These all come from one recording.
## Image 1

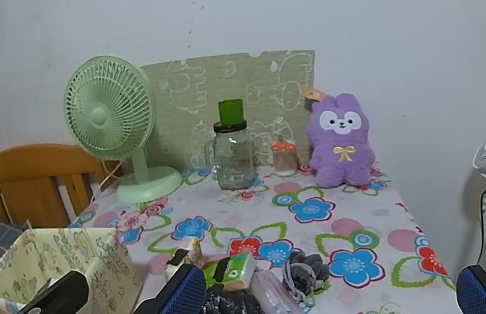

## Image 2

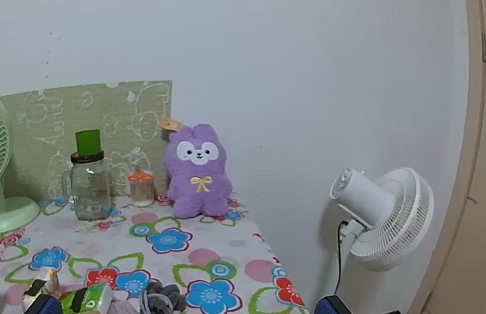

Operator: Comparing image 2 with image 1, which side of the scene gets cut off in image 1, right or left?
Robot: Right
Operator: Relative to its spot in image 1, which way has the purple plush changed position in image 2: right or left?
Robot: Left
